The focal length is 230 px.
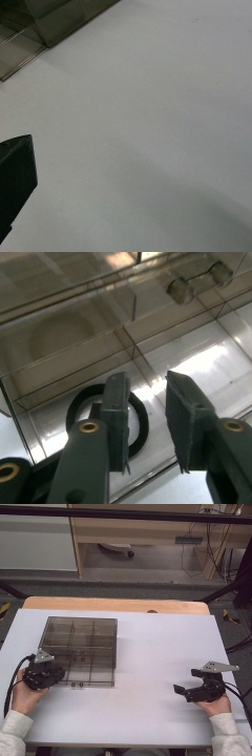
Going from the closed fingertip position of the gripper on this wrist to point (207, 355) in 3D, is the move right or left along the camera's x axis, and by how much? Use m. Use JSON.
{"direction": "right", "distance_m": 0.049}

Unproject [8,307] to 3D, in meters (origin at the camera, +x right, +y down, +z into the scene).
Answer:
(-0.040, -0.024, 0.077)

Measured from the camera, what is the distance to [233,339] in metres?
0.167

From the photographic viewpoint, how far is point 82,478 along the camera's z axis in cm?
4.9

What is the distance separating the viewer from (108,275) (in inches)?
3.46

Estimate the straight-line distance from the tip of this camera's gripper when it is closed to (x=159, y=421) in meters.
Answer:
0.033

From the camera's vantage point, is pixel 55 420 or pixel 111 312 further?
pixel 55 420

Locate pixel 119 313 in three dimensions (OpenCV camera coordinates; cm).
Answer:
(-0.3, -3.1, 10.9)

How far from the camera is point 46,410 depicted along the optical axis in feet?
0.448

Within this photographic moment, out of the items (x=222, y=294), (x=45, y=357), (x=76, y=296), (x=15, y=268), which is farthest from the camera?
(x=222, y=294)

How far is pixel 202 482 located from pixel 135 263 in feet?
0.374

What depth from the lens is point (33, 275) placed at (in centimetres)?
7.2

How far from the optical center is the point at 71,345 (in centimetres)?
11.1

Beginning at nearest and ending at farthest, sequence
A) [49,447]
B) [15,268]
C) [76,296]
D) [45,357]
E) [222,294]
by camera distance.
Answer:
[15,268] < [76,296] < [45,357] < [49,447] < [222,294]

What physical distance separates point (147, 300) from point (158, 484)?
9.6 cm

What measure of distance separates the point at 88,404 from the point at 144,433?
0.124 feet

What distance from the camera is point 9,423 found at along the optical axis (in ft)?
0.435

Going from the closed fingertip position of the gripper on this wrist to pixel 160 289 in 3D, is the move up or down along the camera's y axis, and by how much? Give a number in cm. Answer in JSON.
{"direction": "up", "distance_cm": 5.1}

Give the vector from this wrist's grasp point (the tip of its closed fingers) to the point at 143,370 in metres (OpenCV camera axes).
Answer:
(0.003, -0.013, 0.038)

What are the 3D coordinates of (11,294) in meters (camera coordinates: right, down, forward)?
(-0.037, -0.027, 0.073)

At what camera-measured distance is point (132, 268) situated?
9.1cm

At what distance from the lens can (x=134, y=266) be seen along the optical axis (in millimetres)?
91

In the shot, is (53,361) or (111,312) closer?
(111,312)

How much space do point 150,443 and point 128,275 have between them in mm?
90

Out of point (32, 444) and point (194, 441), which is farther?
point (32, 444)

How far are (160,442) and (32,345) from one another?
86 mm

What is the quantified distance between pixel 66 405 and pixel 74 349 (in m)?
0.038
